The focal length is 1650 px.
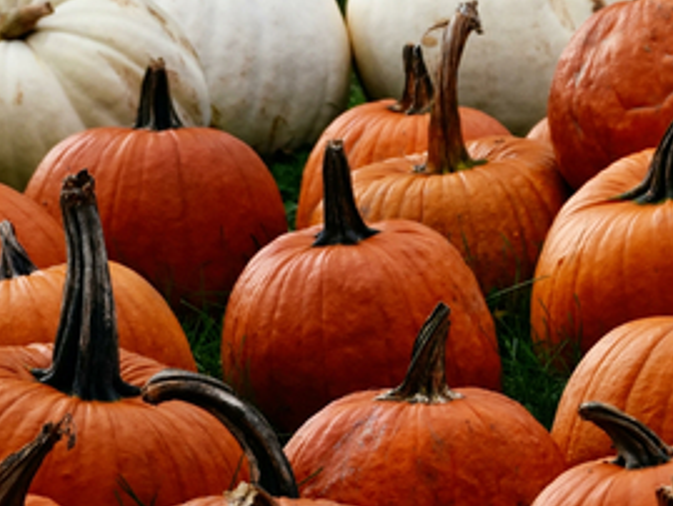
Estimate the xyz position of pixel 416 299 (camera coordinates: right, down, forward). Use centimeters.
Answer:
(15, 9, 309)

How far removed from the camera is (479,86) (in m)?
5.07

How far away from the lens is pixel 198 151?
388 centimetres

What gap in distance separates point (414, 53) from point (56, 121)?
3.43 feet

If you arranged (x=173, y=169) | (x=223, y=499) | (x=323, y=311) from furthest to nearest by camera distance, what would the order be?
(x=173, y=169), (x=323, y=311), (x=223, y=499)

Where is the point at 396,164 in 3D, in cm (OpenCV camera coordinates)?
(14, -20, 379)

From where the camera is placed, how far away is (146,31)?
466cm

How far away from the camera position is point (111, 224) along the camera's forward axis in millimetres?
3826

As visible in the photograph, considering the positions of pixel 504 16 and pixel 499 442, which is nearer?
pixel 499 442

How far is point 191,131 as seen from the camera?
397 centimetres

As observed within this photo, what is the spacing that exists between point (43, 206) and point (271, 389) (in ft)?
3.29

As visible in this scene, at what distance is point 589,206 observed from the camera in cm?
330

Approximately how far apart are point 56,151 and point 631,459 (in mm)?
2086

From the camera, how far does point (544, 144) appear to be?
13.2 feet

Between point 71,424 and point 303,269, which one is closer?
point 71,424

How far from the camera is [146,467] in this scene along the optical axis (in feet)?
8.38

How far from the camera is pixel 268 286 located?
3.19m

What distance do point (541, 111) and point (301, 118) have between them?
771mm

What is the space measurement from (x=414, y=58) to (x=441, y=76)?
19.8 inches

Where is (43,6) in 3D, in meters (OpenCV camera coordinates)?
(-0.77, -0.65, 4.47)

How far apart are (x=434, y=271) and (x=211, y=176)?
0.90 m

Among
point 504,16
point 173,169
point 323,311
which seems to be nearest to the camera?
point 323,311

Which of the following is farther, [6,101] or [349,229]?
[6,101]
